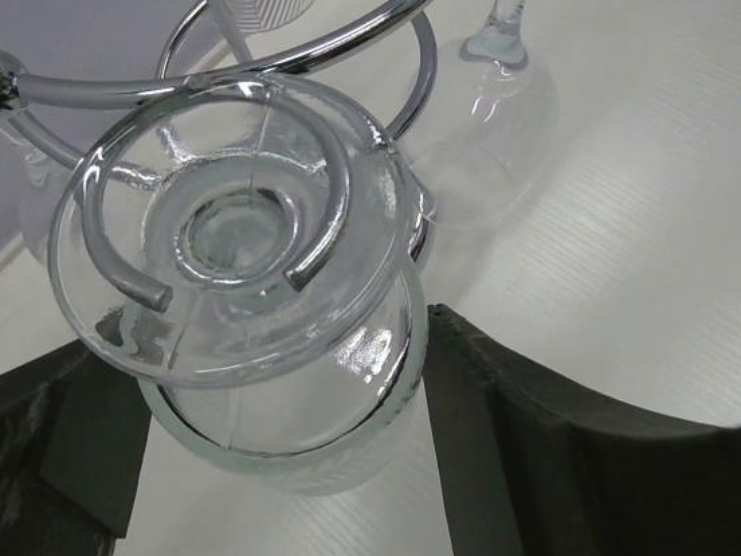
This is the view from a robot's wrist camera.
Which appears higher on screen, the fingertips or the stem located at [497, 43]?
the stem located at [497, 43]
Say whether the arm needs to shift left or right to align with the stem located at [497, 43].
right
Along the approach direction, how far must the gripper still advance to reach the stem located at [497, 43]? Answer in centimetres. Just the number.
12
